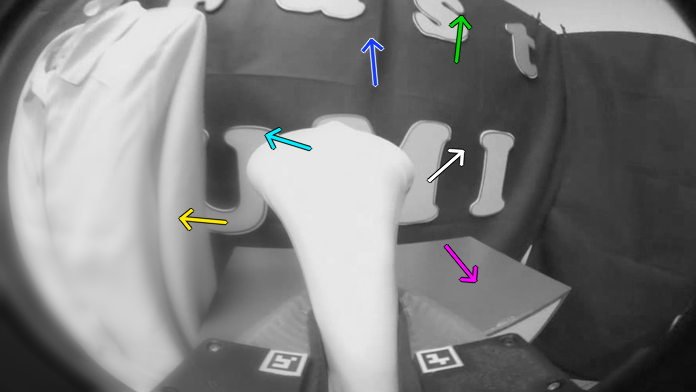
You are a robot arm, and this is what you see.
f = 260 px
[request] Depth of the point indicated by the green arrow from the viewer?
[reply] 21.7 inches
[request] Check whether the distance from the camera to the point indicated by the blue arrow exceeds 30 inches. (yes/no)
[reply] no
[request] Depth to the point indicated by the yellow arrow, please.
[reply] 8.3 inches
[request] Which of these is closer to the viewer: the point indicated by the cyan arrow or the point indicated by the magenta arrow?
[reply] the point indicated by the magenta arrow
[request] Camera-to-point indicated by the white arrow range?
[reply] 26.0 inches
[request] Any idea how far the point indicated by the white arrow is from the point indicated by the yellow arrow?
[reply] 26.7 inches
